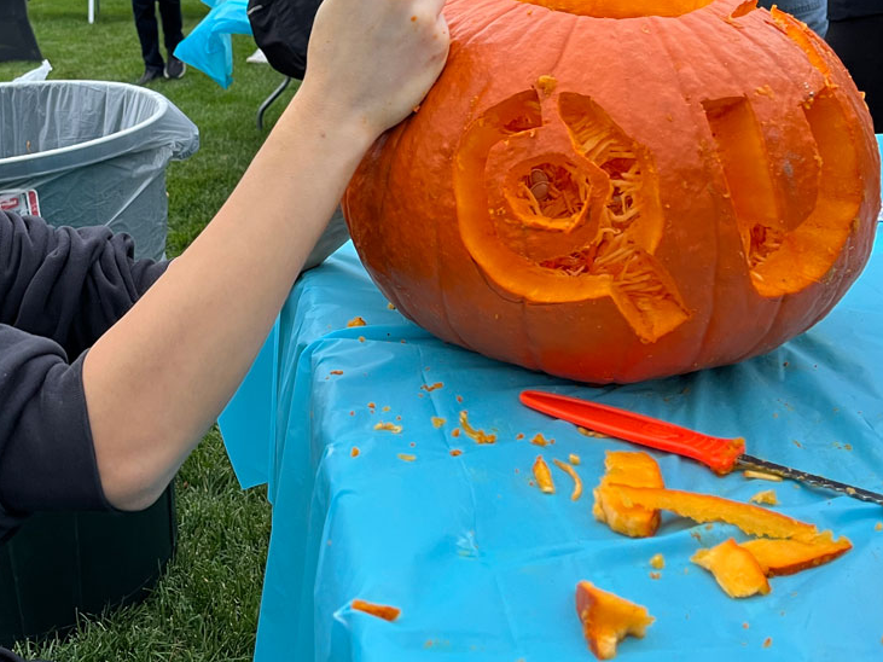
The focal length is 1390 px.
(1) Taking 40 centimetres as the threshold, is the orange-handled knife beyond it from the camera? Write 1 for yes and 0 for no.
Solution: 1
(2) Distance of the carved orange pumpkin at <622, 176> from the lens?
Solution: About 89.4 centimetres
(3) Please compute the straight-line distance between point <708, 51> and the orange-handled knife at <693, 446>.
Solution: About 26.3 centimetres
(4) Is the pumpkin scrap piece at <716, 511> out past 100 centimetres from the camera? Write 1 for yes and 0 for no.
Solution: 0
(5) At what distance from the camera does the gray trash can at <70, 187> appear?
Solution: About 160.9 centimetres
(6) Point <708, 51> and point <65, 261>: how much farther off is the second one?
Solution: About 23.8 centimetres
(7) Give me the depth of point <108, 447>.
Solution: About 75.4 centimetres
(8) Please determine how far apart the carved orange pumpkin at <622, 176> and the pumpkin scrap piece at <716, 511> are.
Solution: About 22.9 centimetres
